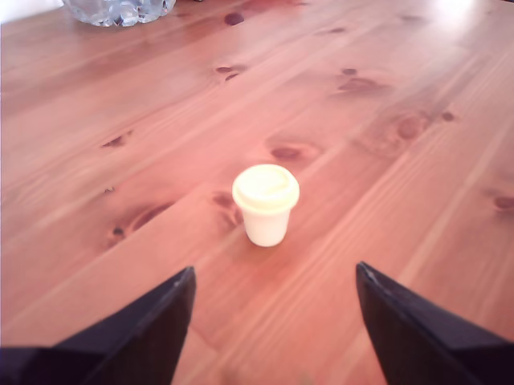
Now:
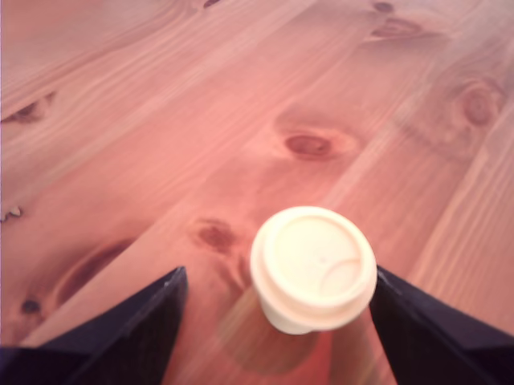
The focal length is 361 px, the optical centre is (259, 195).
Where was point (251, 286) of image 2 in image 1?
[241, 223]
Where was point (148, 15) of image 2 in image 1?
[189, 87]
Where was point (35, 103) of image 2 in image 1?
[121, 136]
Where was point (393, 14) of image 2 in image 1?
[356, 76]
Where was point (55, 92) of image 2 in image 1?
[132, 130]
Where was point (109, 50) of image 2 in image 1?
[165, 107]
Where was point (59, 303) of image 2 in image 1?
[133, 230]
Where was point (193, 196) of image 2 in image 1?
[210, 180]
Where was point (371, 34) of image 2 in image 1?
[338, 88]
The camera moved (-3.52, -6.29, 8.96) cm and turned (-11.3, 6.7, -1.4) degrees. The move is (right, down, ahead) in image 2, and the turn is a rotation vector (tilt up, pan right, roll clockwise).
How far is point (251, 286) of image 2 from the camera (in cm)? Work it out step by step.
Same point in image 1: (241, 223)
Lens distortion: small
Without the rotation = (241, 223) rotated by (11.3, -6.7, 1.4) degrees = (198, 150)
Parallax in y = 150 − 286 = -136 px
Pixels from centre = 150 − 195 = -45 px
Depth = (focal length × move down − pixels from centre × move ahead) ÷ parallax = (361 × (-6.29) − (-45) × 8.96) ÷ (-136) = (-2270.69 − (-403.2)) ÷ (-136) = -1867.49 ÷ (-136) = 13.7 cm
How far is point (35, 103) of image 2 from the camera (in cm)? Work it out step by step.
Same point in image 1: (121, 136)
Lens distortion: small
Without the rotation = (121, 136) rotated by (11.3, -6.7, 1.4) degrees = (63, 49)
Parallax in y = 49 − 103 = -54 px
Pixels from centre = 49 − 195 = -146 px
Depth = (focal length × move down − pixels from centre × move ahead) ÷ parallax = (361 × (-6.29) − (-146) × 8.96) ÷ (-54) = (-2270.69 − (-1308.16)) ÷ (-54) = -962.53 ÷ (-54) = 17.8 cm
